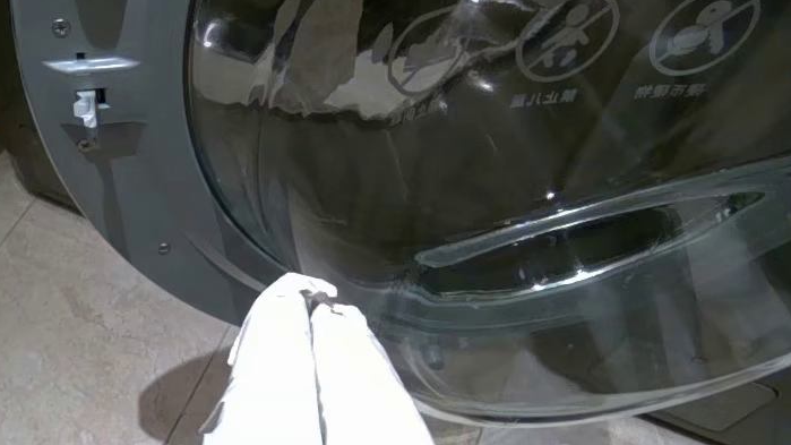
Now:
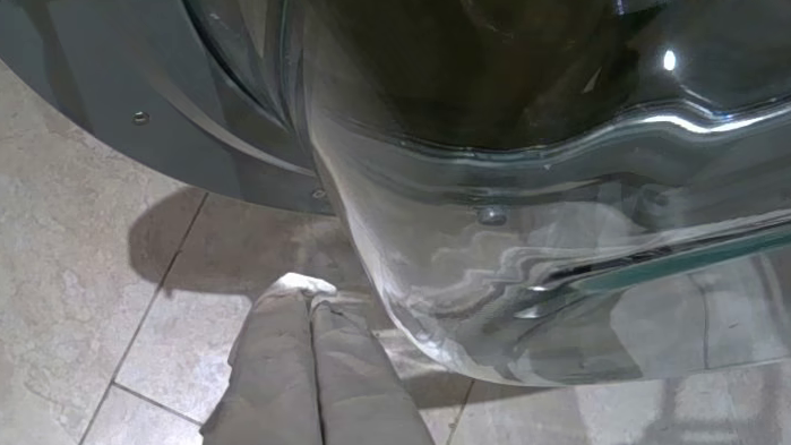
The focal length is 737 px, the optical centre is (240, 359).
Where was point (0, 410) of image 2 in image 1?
out of view
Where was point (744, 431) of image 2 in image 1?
out of view
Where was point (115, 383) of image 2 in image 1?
out of view
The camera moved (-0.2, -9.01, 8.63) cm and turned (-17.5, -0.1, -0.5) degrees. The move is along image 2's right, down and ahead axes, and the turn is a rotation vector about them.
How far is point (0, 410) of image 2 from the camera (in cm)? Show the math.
Same point in image 1: out of view, so can't triangulate
Depth ≈ 72.7 cm
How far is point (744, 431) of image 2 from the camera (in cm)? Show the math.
Same point in image 1: out of view, so can't triangulate
Depth ≈ 74.3 cm
